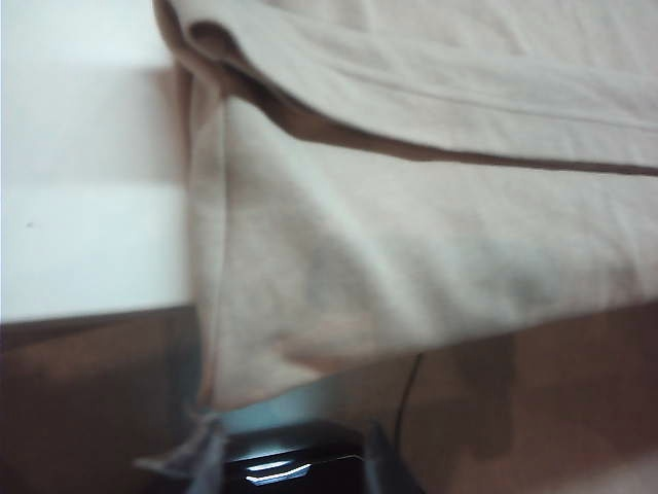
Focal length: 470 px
So how far away from us is the spot at pixel (33, 138) in this picture? A rough figure will do. Tell me briefly. The spot at pixel (33, 138) sits about 13 cm away.
At what distance from the camera does the spot at pixel (13, 183) appear? A rough figure will do. Tell me briefly. Approximately 13 cm.
Calculate the distance from the spot at pixel (48, 281) to the spot at pixel (403, 111). A rough figure will do. Tell me briefly. Looks like 13 cm.
Measure the straight-line distance from the spot at pixel (85, 56) to the spot at pixel (501, 258). A rough figure will do. Tell me briefly. My estimate is 16 cm.
Is the separation between the spot at pixel (501, 258) and the camera under 36 cm? Yes.
Say the depth of the spot at pixel (85, 56). A rough figure will do. Tell me briefly. It's about 14 cm away.
Which is closer: the spot at pixel (454, 181), the spot at pixel (48, 281)? Tell me briefly. That's the spot at pixel (48, 281).
Estimate depth: the spot at pixel (403, 111). A rough figure will do. Tell me briefly. The depth is 18 cm.
